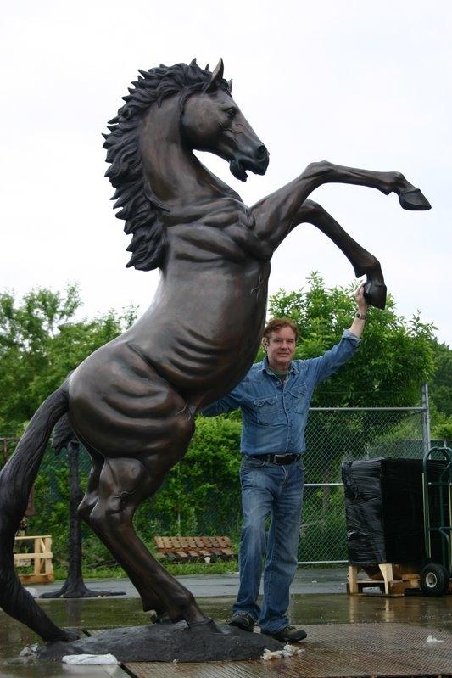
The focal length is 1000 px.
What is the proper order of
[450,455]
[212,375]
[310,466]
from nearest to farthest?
1. [212,375]
2. [450,455]
3. [310,466]

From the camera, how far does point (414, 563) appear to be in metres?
8.41

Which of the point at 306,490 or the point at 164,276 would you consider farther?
the point at 306,490

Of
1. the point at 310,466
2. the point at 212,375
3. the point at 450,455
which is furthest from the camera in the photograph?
the point at 310,466

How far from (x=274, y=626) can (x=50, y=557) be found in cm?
769

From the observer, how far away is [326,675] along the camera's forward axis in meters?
3.39

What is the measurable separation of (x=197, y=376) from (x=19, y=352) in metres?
37.3

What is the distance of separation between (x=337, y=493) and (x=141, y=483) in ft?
31.1

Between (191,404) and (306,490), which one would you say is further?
(306,490)

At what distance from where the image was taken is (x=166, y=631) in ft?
12.9

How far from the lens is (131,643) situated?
3.86 meters

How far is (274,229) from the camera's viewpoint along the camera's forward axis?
412 centimetres

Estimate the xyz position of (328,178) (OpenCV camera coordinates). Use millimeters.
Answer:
(443, -691, 4305)

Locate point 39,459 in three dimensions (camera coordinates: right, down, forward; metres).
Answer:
(-0.77, 0.49, 4.09)

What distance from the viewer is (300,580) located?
10.3 metres

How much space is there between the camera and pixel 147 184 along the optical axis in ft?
13.8

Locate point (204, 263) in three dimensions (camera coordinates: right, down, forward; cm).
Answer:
(-9, -31, 410)

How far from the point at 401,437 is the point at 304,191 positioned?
953 centimetres

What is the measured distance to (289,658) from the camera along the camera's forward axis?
3.92 metres

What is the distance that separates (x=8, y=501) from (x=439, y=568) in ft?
15.9

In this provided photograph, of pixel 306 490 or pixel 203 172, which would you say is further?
pixel 306 490

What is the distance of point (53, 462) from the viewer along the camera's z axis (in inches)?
541

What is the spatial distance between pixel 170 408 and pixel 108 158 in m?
1.12
